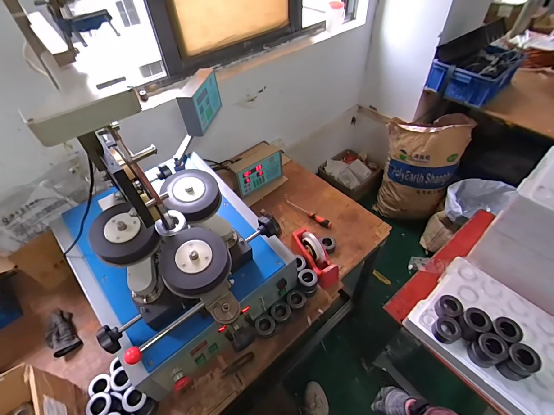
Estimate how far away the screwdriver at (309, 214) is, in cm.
117.4
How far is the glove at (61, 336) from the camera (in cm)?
90.1
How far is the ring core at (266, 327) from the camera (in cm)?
88.4
